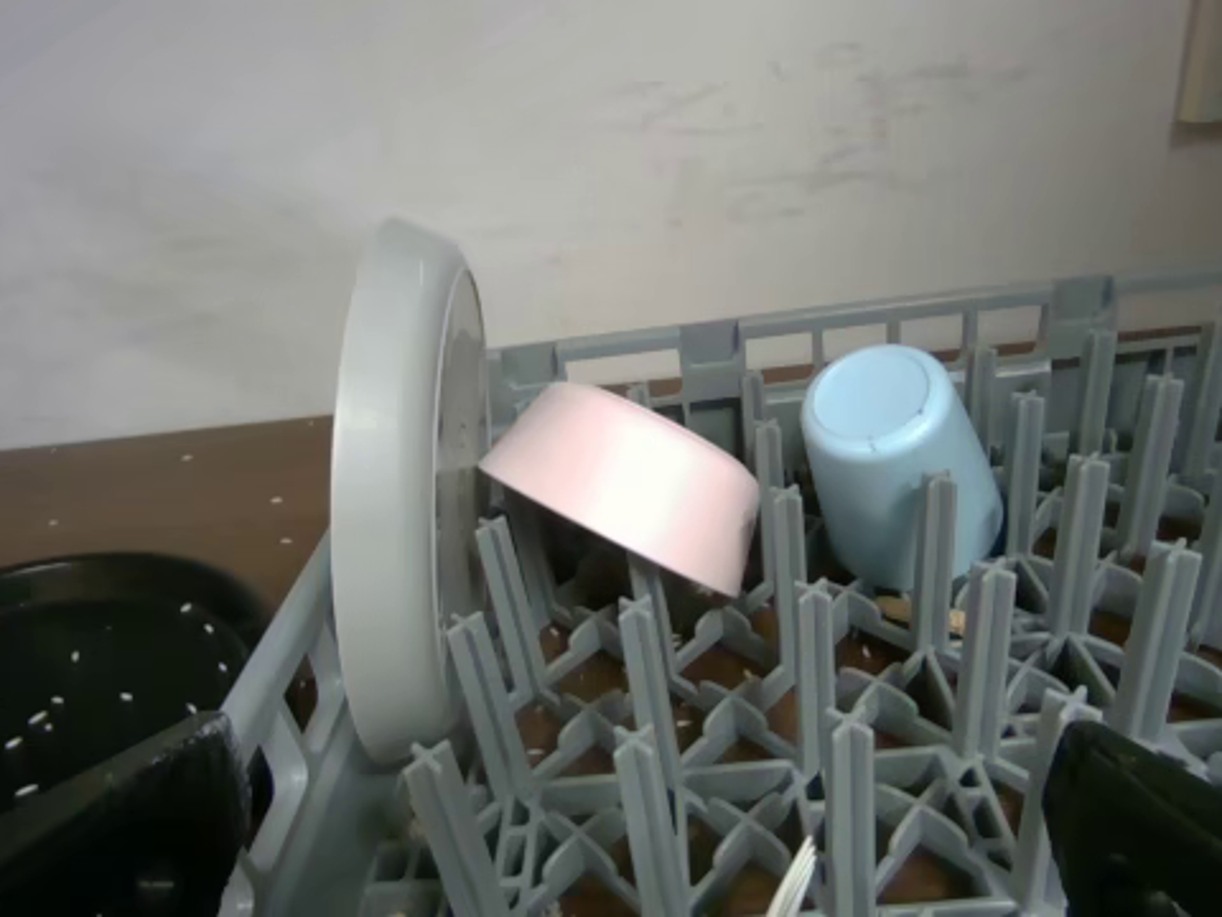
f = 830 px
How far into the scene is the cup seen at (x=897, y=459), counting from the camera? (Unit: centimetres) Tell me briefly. The distance between the lens and the cup seen at (x=897, y=459) is 29.9 cm.
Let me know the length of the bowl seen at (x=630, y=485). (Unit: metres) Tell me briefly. At full length, the bowl seen at (x=630, y=485) measures close to 0.099 m.
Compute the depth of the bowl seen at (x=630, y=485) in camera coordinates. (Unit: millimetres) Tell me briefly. In camera coordinates, the bowl seen at (x=630, y=485) has a depth of 291 mm.
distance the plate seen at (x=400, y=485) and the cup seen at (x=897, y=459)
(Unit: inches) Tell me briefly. Going straight from the plate seen at (x=400, y=485) to the cup seen at (x=897, y=459) covers 6.9 in.
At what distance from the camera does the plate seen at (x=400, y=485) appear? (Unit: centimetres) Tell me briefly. The camera sees the plate seen at (x=400, y=485) at a depth of 23.4 cm.
